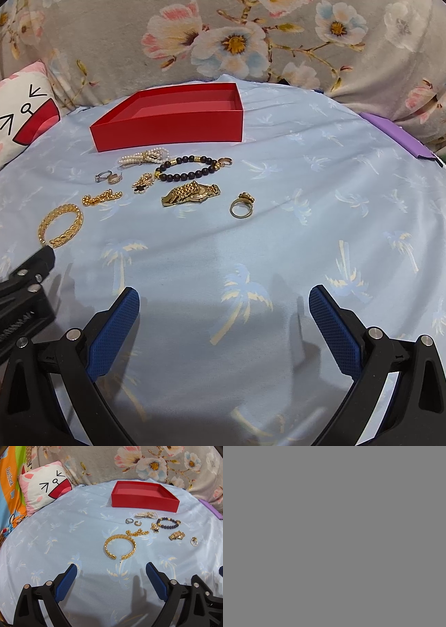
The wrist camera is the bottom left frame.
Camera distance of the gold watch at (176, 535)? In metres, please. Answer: The gold watch at (176, 535) sits about 0.175 m away.
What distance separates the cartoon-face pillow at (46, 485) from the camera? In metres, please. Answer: Somewhere near 0.377 m.
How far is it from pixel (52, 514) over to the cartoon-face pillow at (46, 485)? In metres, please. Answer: Just about 0.261 m.
